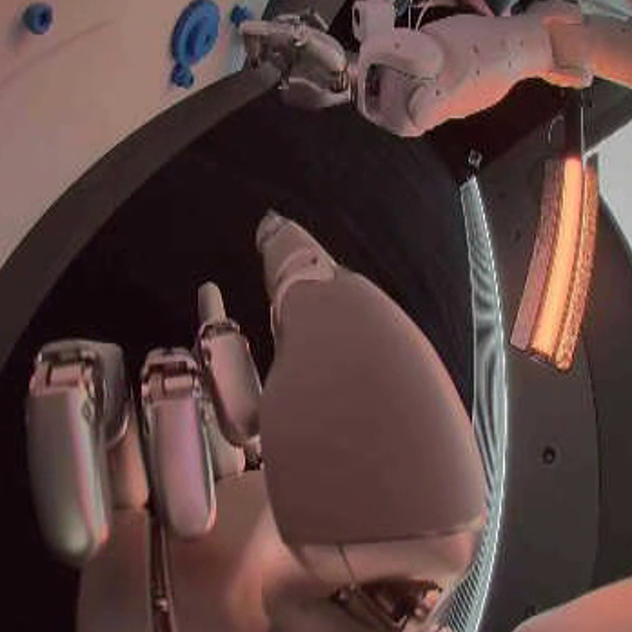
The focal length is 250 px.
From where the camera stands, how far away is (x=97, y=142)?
140 millimetres

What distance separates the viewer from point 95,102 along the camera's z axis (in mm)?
112

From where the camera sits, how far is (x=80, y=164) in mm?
134

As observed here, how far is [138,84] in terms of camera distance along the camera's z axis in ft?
0.481

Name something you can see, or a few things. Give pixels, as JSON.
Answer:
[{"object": "glowing orange strip", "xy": [553, 262]}]

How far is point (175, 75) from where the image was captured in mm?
178
